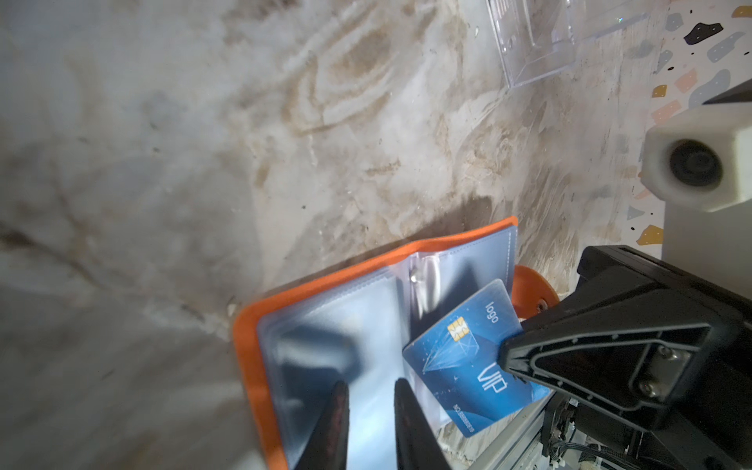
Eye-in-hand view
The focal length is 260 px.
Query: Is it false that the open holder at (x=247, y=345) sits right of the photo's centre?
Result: yes
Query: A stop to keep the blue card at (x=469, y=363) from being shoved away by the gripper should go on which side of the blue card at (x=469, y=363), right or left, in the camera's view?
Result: right
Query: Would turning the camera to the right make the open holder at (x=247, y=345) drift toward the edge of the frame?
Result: yes
